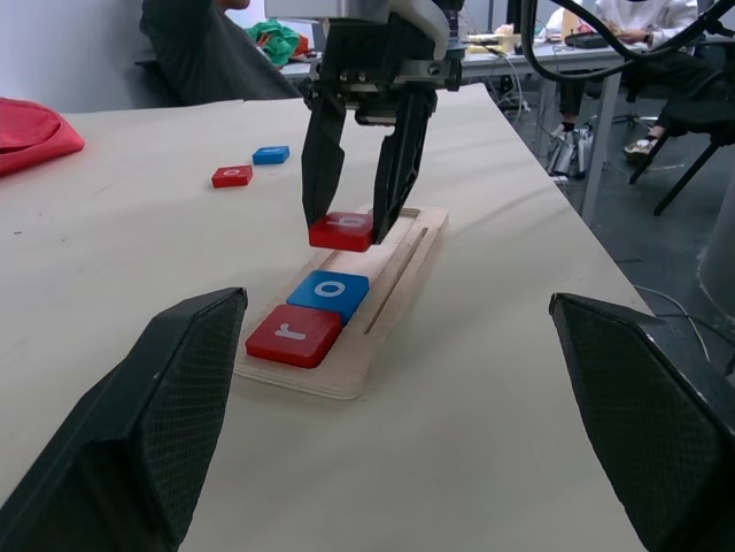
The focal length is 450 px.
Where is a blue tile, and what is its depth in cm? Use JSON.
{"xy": [271, 153], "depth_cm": 45.7}
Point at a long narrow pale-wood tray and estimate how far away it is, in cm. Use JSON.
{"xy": [391, 288], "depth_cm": 24.0}
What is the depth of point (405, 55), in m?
0.212
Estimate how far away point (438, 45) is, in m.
0.224
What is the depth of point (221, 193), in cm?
40.4
